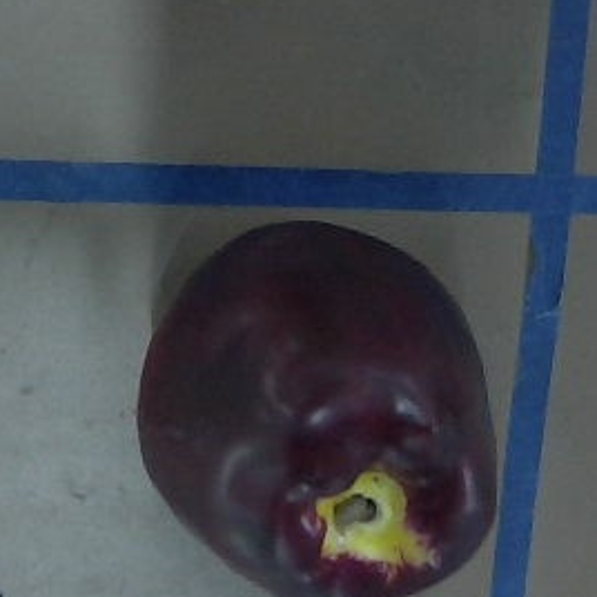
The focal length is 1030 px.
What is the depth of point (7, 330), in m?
0.26
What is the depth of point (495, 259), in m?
0.26
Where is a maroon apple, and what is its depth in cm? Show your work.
Location: (315, 422)
Opposite edges: (189, 281), (467, 558)
Size in the image = √((467 - 189)² + (558 - 281)²) = 392 px
Actual size ≈ 7.9 cm
Distance from the camera = focal length × actual size / size in the image = 1030 × 7.9 / 392 = 20.8 cm
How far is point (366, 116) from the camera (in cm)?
25.2
